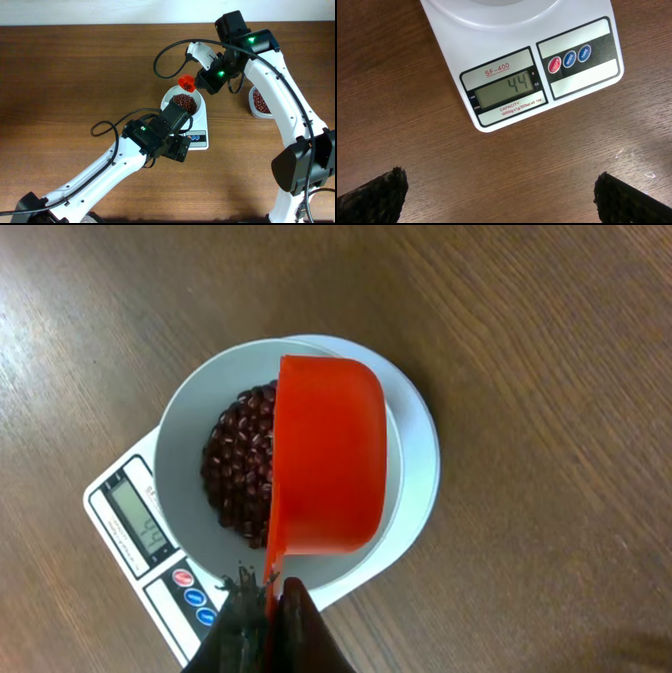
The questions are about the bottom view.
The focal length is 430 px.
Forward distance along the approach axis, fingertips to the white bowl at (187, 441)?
The approach-axis offset between the TCP and the white bowl at (187, 441) is 14.3 centimetres.
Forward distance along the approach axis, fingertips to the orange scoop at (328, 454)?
The approach-axis offset between the TCP and the orange scoop at (328, 454) is 1.6 centimetres.
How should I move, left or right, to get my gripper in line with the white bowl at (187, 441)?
Horizontally, the white bowl at (187, 441) is offset from the gripper to the left.
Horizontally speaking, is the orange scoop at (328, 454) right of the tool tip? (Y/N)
Y
